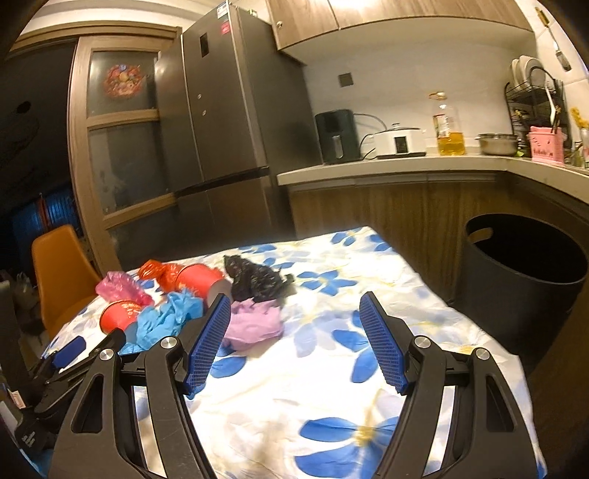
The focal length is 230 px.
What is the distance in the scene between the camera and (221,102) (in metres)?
0.86

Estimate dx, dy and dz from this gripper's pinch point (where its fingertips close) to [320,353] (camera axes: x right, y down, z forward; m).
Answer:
(0.028, 0.082, 0.090)

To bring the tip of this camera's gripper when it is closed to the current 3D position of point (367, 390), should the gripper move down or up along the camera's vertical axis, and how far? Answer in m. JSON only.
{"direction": "down", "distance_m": 0.098}

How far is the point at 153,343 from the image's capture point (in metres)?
0.21

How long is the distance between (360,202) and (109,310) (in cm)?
88.8

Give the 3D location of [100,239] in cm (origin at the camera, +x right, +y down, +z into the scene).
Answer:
(-104.2, -0.8, 90.5)

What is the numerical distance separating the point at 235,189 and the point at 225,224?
206 mm

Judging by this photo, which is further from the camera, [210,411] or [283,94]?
[283,94]

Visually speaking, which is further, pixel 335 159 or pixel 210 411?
pixel 335 159

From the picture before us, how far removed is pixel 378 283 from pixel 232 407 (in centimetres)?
26.5

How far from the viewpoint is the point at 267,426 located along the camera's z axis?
0.15 meters

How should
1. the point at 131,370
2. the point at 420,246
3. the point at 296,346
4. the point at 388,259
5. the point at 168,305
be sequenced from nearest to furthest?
1. the point at 131,370
2. the point at 296,346
3. the point at 168,305
4. the point at 388,259
5. the point at 420,246

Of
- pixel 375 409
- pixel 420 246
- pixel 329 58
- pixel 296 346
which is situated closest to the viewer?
pixel 375 409

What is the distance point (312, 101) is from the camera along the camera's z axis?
1.32m

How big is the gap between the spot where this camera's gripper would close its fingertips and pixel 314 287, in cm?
22.1

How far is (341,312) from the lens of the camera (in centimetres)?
27.5

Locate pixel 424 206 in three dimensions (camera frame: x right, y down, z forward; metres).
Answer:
(0.506, -0.132, 0.770)

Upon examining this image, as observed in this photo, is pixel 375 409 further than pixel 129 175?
No

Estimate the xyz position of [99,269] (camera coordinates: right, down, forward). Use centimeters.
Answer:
(-105.4, 15.4, 89.8)

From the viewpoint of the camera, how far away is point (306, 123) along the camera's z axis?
1.28 metres

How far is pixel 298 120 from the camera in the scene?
118.8 centimetres

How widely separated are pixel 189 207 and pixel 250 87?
758 millimetres

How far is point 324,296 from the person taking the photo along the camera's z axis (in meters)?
0.31

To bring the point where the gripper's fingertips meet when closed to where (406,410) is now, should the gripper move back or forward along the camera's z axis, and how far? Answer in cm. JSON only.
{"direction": "back", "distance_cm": 8.4}

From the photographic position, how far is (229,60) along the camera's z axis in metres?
0.75

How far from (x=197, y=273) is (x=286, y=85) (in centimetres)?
119.8

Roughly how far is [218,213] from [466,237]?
3.557 ft
